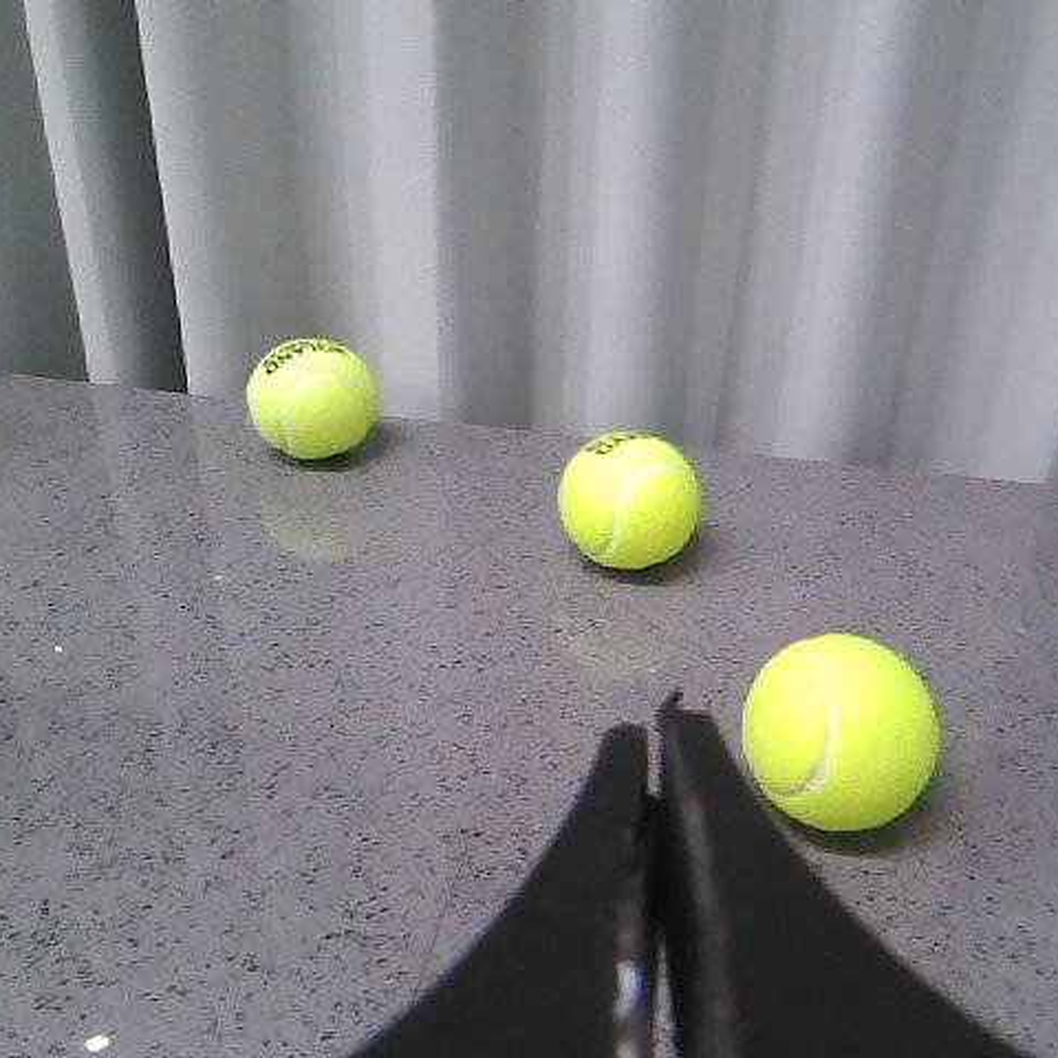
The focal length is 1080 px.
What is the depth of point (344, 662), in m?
0.45
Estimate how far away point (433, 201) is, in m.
0.63
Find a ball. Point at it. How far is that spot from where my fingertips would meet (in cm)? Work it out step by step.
Where the fingertips would meet: pixel (668, 801), depth ≈ 11.7 cm
Ball: pixel (840, 732), depth ≈ 35.3 cm
Ahead = object depth - fingertip depth = 35.3 - 11.7 = 23.6 cm
Right of the fingertips ≈ 6.2 cm
Down from the fingertips ≈ 4.3 cm
Total distance = √(ahead² + right² + down²) = √(23.6² + 6.2² + 4.3²) = 24.8 cm
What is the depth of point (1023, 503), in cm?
62.5
